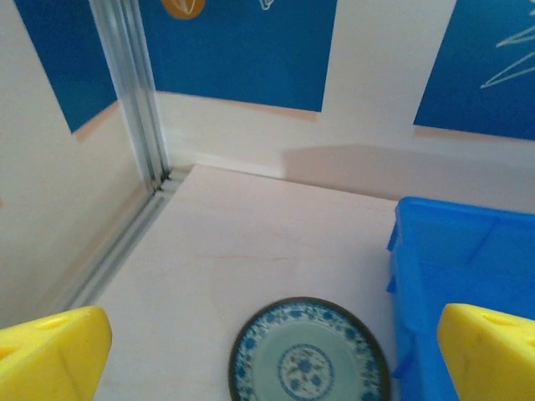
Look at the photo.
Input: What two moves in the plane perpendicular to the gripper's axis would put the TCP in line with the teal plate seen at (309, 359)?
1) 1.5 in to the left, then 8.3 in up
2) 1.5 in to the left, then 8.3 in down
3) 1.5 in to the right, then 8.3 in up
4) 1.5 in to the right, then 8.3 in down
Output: 4
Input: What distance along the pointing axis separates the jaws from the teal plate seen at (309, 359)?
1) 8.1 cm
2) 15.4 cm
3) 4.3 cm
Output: 2
